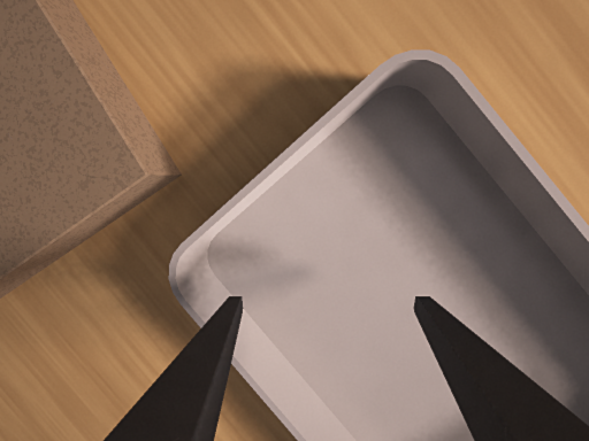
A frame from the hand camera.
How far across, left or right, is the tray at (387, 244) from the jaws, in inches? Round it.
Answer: 1 inch to the right
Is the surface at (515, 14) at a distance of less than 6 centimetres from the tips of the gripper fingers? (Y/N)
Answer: N
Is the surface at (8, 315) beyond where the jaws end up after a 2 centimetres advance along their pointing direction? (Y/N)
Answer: Y
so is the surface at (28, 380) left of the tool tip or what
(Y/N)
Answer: Y
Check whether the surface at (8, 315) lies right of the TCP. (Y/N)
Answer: N
